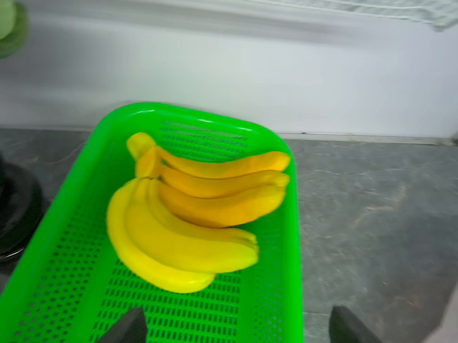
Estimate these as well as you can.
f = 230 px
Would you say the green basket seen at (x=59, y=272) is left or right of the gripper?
left

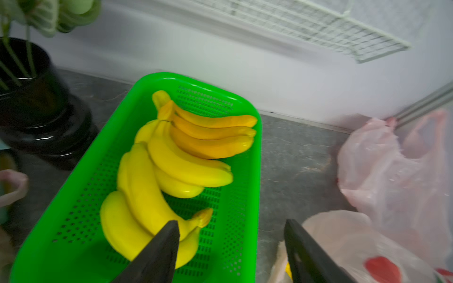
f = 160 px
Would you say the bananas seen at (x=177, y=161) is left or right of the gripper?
left

